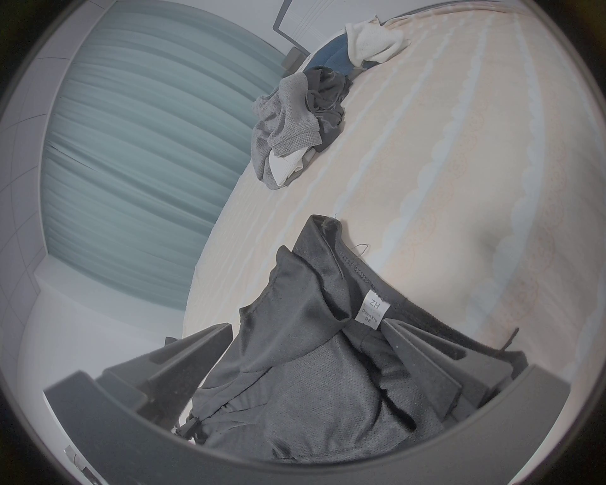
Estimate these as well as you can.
Depth to pixel [413, 145], please. Answer in m. Answer in JSON.
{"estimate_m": 0.123}
Depth to pixel [283, 140], please. Answer in m. Answer in JSON.
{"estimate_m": 0.230}
Depth to pixel [366, 185], please. Answer in m. Answer in JSON.
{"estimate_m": 0.155}
Depth to pixel [321, 284], please. Answer in m. Answer in JSON.
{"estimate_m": 0.136}
Depth to pixel [270, 370], please. Answer in m. Answer in JSON.
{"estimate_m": 0.147}
Depth to pixel [164, 250], please. Answer in m. Answer in JSON.
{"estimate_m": 1.495}
What is the distance between pixel [270, 370] and pixel [413, 145], measured point to point, in m? Answer in JSON.
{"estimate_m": 0.269}
